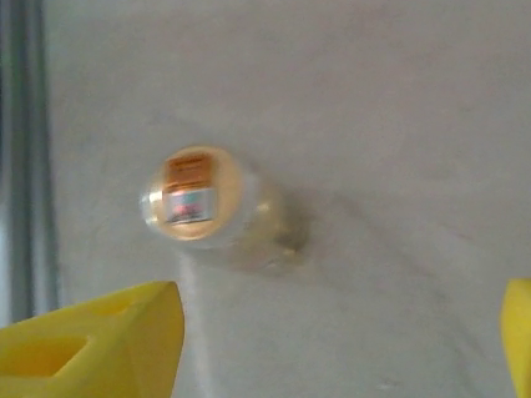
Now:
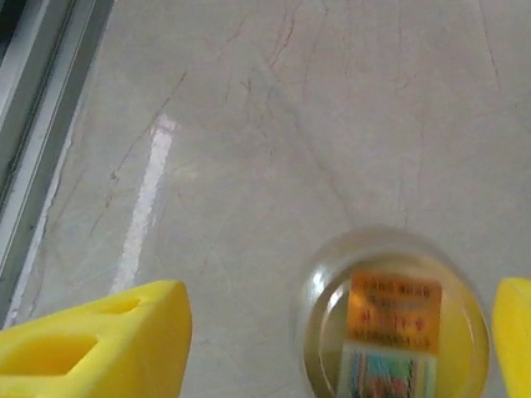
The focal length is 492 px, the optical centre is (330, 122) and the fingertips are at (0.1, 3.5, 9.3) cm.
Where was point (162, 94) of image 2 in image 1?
[103, 153]
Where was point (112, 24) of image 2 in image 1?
[55, 127]
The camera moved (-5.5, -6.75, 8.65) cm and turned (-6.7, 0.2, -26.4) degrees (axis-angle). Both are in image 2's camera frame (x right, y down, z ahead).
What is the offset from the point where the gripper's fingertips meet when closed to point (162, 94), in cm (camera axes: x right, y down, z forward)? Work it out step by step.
Match in image 1: (103, 153)
Lens distortion: small
Without the rotation = (103, 153) rotated by (6.7, -0.2, 26.4) degrees = (121, -9)
Disparity in y = -9 - 94 = -103 px
Pixels from centre = -9 - 122 = -131 px
Depth = (focal length · move down - pixels from centre · move ahead) / disparity = (492 · (-6.75) - (-131) · 8.65) / (-103) = (-3321 - (-1133.15)) / (-103) = -2187.85 / (-103) = 21.2 cm
Right of the camera = (x - centre x) · depth / focal length = (162 - 330) · 21.2 / 492 = -7.2 cm
Down from the camera = (y - centre y) · depth / focal length = (94 - 122) · 21.2 / 492 = -1.2 cm
Offset = (right, down, depth) - fingertips = (-7.2, -1.2, 21.2) - (0.1, 3.5, 9.3) = (-7.3, -4.7, 11.9) cm
Would the fingertips close on that exact spot? no
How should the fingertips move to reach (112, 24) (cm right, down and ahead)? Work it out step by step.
Match in image 1: (55, 127)
Lens distortion: small
Without the rotation = (55, 127) rotated by (6.7, -0.2, 26.4) degrees = (87, -55)
Disparity in y = -55 - 24 = -79 px
Pixels from centre = -55 - 122 = -177 px
Depth = (focal length · move down - pixels from centre · move ahead) / disparity = (492 · (-6.75) - (-177) · 8.65) / (-79) = (-3321 - (-1531.05)) / (-79) = -1789.95 / (-79) = 22.7 cm
Right of the camera = (x - centre x) · depth / focal length = (112 - 330) · 22.7 / 492 = -10.1 cm
Down from the camera = (y - centre y) · depth / focal length = (24 - 122) · 22.7 / 492 = -4.5 cm
Offset = (right, down, depth) - fingertips = (-10.1, -4.5, 22.7) - (0.1, 3.5, 9.3) = (-10.2, -8.0, 13.4) cm
Would the fingertips close on that exact spot? no
